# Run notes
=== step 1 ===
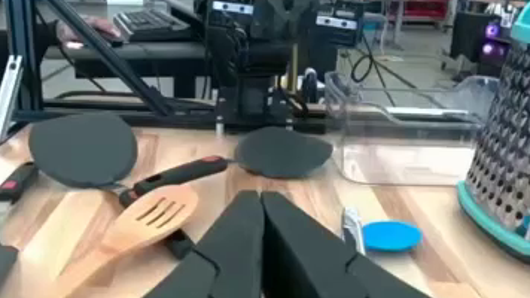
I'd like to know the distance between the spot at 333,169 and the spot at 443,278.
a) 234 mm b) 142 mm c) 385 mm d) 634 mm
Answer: a
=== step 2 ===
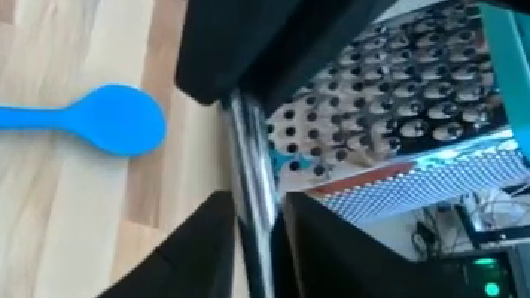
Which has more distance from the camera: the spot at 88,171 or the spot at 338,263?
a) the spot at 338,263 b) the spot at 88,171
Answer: b
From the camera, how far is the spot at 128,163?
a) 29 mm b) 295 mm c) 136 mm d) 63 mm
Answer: b
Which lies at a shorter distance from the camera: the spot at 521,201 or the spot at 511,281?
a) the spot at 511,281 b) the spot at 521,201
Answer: a
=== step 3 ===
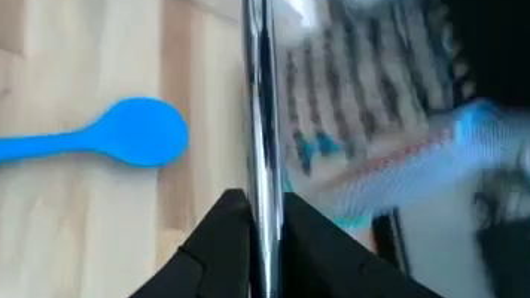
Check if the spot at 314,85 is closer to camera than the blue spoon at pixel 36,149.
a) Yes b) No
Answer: b
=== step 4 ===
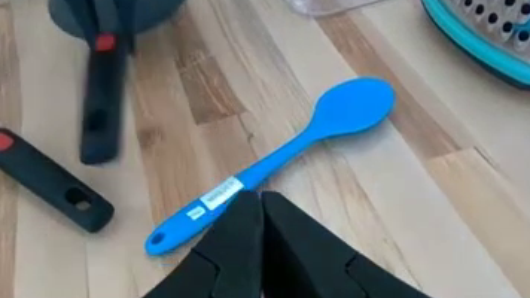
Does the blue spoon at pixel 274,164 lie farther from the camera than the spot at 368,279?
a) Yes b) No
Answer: a
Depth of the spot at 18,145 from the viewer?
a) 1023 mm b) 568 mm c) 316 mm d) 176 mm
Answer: c
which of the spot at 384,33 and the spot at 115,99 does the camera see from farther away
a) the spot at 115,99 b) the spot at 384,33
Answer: b
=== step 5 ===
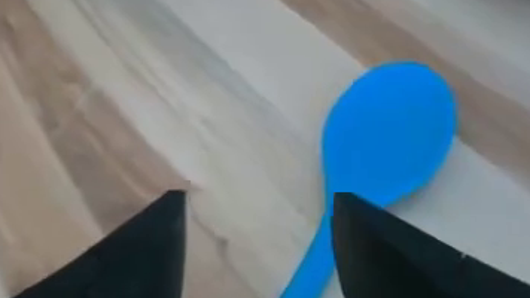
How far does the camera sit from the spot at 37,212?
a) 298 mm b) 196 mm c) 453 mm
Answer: b
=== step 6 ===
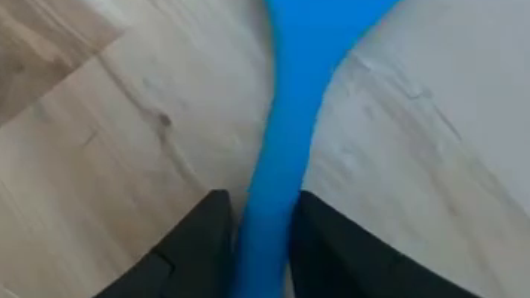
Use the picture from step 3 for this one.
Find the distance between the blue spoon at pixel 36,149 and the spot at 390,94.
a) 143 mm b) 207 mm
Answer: b
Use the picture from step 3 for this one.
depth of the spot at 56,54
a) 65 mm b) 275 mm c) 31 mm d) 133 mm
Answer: b
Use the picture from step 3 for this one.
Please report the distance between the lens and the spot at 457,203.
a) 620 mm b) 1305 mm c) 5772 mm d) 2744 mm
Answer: d
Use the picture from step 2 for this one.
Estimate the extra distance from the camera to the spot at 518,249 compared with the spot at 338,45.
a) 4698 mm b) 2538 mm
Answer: b
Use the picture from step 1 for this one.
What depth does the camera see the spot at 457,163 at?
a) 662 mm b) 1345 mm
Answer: a
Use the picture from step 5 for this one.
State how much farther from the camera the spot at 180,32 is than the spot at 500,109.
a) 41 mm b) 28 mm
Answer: a
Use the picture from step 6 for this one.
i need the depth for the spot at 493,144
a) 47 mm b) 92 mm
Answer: b
